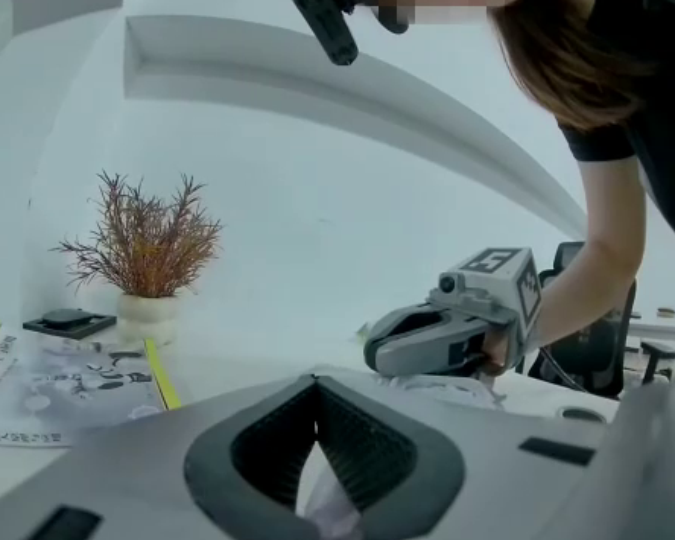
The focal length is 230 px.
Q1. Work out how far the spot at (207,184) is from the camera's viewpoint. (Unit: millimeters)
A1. 488 mm

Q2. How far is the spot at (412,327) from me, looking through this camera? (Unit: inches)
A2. 8.7 in

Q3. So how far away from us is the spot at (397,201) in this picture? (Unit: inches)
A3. 27.8 in

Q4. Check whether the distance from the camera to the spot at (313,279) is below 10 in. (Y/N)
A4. N

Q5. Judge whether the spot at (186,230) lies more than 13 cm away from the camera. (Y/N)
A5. Y

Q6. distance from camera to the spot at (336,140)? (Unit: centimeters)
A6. 62.2 cm

